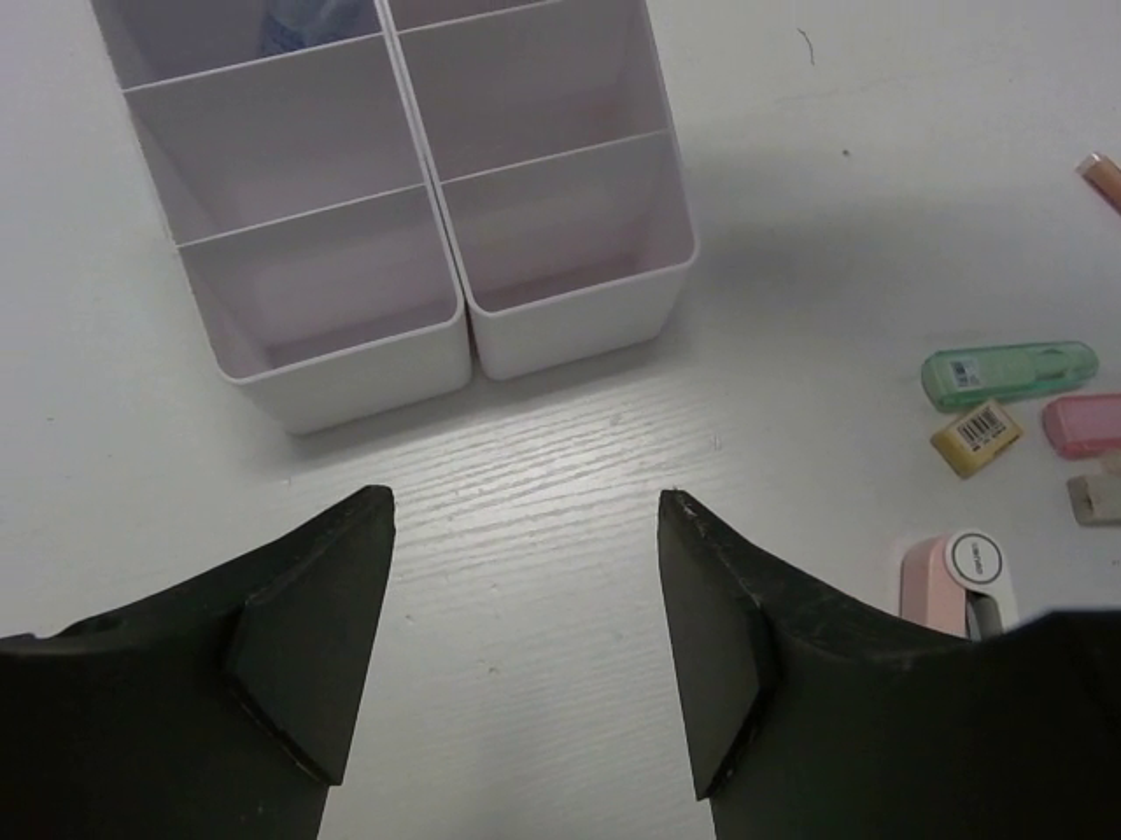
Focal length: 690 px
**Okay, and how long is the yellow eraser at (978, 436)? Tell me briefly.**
3.5 cm end to end.

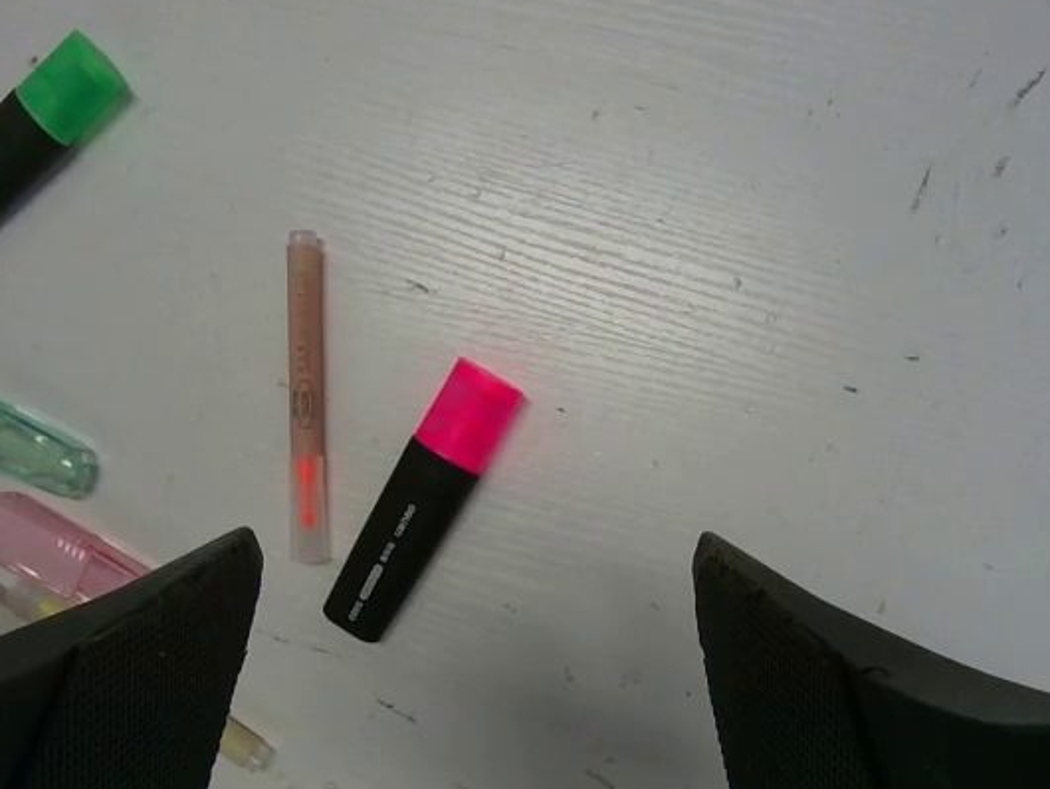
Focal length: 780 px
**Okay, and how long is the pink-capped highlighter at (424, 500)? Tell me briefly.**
10.5 cm end to end.

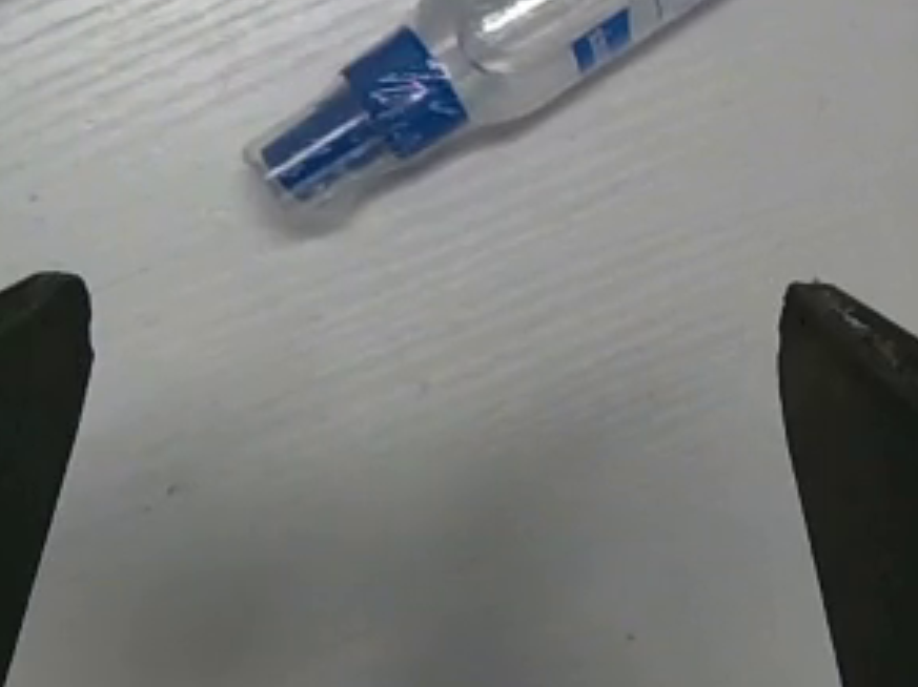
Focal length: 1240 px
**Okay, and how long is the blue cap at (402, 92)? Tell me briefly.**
4.1 cm end to end.

